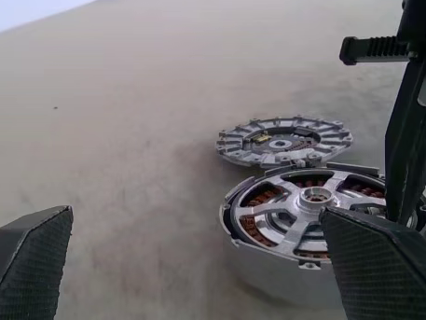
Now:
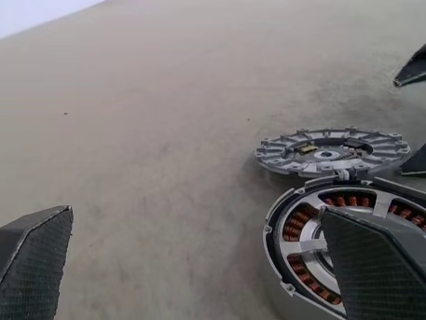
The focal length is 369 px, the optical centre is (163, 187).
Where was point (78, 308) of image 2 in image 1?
hidden
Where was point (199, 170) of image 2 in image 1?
[179, 165]
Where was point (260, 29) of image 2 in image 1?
[252, 29]
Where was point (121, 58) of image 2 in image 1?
[114, 55]
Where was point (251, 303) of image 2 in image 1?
[214, 292]
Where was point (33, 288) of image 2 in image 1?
on the gripper
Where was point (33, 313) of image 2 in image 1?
on the gripper
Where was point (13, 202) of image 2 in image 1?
out of view
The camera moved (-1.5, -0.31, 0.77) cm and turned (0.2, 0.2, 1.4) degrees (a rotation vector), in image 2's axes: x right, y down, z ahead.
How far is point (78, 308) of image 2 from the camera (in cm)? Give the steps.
Match in image 1: hidden, so can't triangulate
Depth ≈ 17.8 cm
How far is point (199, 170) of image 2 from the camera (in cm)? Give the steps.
Match in image 1: (179, 165)
Lens distortion: small
Without the rotation = (179, 165) rotated by (-0.2, -0.2, -1.4) degrees = (177, 166)
Parallax in x = 177 − 199 = -22 px
Pixels from centre = 177 − 163 = 14 px
Depth = (focal length × move right − pixels from centre × move ahead) ÷ parallax = (369 × (-1.5) − 14 × 0.77) ÷ (-22) = (-553.5 − 10.78) ÷ (-22) = -564.28 ÷ (-22) = 25.6 cm
